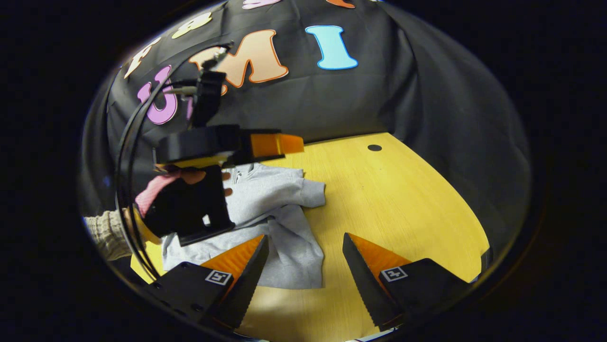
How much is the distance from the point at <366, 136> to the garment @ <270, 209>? I get 53.4 centimeters.
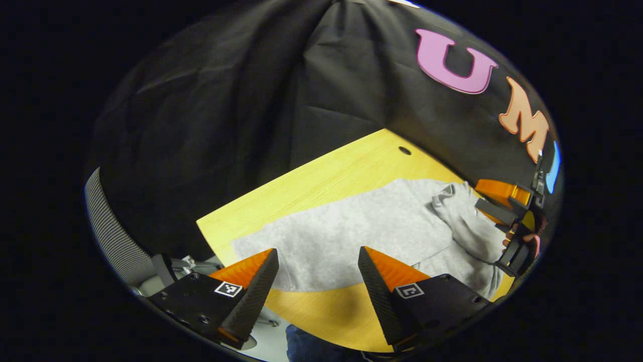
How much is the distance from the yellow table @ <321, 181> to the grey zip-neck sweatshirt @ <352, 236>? I get 14.4 centimeters.
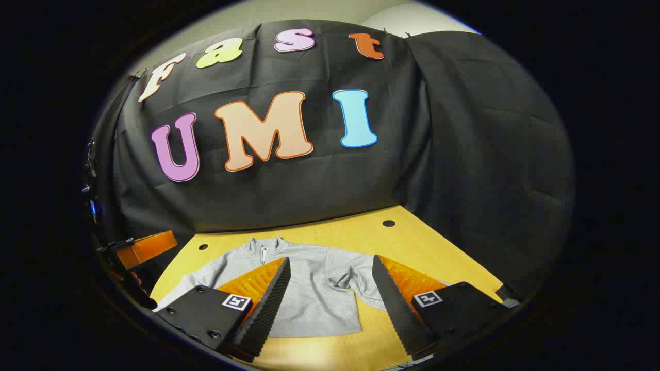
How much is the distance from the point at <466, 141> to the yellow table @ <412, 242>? I get 60.1 centimeters.
